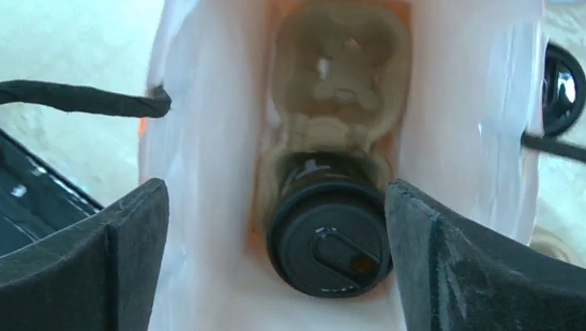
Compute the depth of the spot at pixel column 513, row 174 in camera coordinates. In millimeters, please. Around 159 millimetres.
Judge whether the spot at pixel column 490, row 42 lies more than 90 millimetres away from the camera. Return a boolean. true
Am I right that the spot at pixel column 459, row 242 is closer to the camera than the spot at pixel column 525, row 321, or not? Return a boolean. false
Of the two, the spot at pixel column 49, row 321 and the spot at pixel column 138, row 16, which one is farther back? My answer is the spot at pixel column 138, row 16.
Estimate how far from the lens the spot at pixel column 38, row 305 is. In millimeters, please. Looks like 69 millimetres.
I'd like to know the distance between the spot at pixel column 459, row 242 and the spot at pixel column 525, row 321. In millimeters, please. Looks like 27 millimetres.
